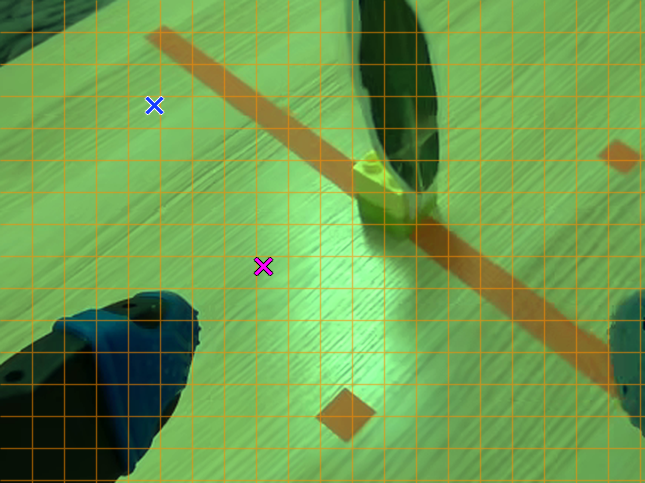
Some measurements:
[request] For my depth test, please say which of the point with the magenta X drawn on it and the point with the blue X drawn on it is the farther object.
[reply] point with the blue X drawn on it
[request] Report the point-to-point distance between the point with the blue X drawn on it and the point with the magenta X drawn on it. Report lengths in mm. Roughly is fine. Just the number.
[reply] 163
